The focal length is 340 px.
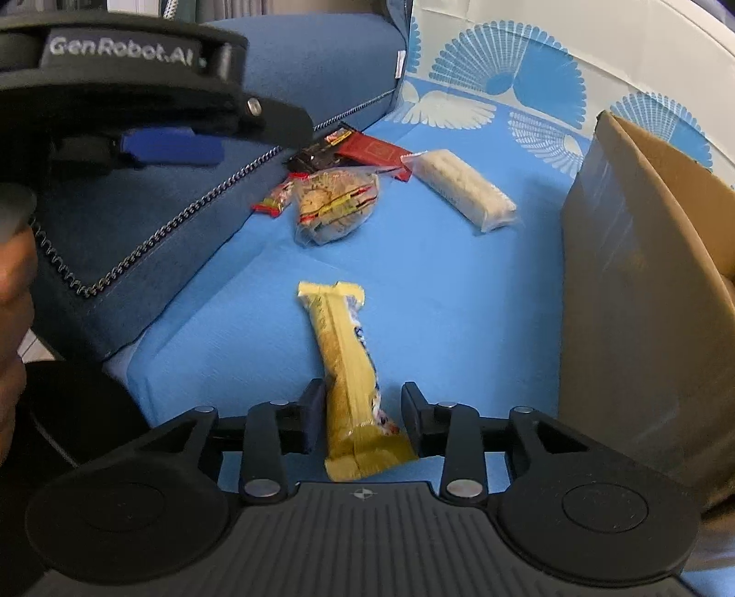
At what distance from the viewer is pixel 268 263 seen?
0.238 meters

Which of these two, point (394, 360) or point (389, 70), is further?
point (389, 70)

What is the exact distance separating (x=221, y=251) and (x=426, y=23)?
52.6 cm

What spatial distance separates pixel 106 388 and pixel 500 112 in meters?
0.634

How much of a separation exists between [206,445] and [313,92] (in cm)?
34.1

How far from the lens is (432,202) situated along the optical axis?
0.306m

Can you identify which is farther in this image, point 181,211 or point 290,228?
point 290,228

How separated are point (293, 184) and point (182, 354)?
0.188 metres

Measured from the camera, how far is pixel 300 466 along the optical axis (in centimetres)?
13.5

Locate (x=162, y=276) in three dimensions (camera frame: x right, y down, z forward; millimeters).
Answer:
(-131, -20, 195)

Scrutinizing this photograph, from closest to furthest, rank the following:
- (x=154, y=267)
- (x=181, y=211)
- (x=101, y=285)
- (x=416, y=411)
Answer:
(x=416, y=411)
(x=101, y=285)
(x=154, y=267)
(x=181, y=211)

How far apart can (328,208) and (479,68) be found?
46.4 centimetres

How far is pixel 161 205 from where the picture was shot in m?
0.192

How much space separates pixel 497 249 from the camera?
26.9 cm

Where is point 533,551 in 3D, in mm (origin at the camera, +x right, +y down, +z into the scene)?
(26, 37, 38)

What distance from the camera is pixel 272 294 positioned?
22.0 cm

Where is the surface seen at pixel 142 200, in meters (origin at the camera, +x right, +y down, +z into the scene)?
(-0.139, -0.067, 0.175)

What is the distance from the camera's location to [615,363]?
132mm

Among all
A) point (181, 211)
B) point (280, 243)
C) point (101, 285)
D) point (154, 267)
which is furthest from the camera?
point (280, 243)

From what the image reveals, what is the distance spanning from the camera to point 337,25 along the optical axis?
328mm

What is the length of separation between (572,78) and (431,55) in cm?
24.8

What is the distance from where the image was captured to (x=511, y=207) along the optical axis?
0.895 ft
